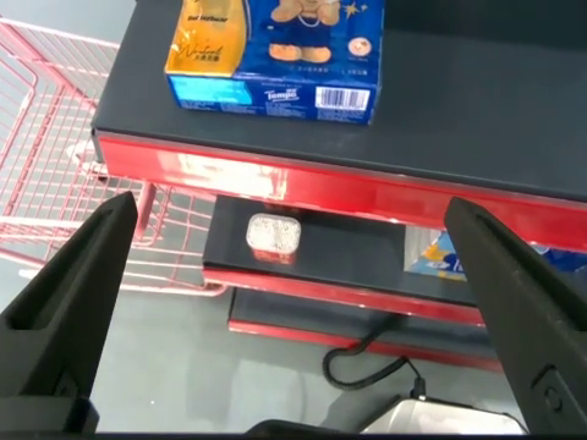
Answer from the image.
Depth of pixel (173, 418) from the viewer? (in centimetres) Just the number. 116.6
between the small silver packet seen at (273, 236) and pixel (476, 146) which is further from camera small silver packet seen at (273, 236)
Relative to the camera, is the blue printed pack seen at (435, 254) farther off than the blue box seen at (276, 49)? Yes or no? Yes.
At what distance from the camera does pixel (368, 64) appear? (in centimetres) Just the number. 30.2
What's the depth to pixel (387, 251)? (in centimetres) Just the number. 75.3
